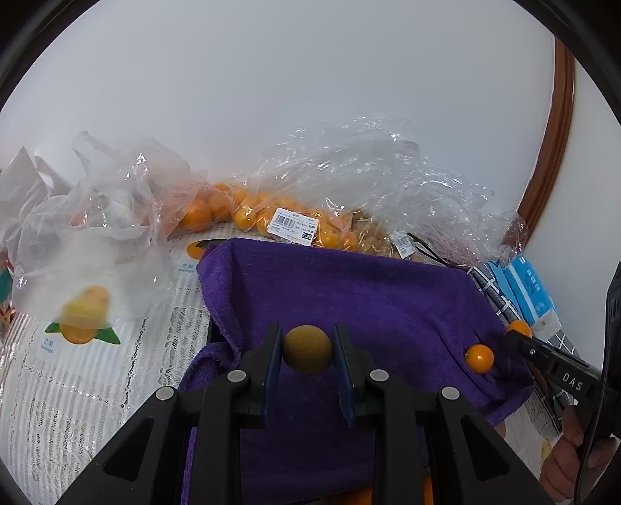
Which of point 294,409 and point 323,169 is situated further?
point 323,169

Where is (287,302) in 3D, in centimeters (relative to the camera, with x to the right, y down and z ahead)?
(-1.8, 3.0, 22.1)

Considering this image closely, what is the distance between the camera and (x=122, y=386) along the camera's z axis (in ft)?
0.388

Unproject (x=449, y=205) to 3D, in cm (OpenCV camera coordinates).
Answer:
(26.9, -12.2, 38.2)

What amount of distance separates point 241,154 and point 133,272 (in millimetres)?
225

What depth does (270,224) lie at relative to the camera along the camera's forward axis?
0.292 metres

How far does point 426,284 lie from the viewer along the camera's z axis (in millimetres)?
281

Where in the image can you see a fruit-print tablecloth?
(78, 350)

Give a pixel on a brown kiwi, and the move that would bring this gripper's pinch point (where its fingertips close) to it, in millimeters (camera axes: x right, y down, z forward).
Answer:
[307,349], offset (1, 2, -22)

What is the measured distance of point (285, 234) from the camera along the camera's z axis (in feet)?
0.956

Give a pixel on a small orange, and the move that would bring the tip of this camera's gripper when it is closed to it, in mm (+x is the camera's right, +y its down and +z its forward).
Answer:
(479,358), offset (180, 57, 57)

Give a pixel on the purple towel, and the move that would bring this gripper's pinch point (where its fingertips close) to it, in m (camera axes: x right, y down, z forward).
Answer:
[369, 295], offset (0.070, -0.006, 0.127)

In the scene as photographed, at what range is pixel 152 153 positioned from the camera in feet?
0.503

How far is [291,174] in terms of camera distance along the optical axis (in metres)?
0.319

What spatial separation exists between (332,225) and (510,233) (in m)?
0.599

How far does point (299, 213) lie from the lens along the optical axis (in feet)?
0.992

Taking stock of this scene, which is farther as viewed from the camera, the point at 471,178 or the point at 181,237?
the point at 471,178

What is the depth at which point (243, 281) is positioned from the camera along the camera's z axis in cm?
21.0

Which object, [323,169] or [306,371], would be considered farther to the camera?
[323,169]

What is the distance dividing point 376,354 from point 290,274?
0.111 m

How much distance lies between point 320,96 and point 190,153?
0.214 m
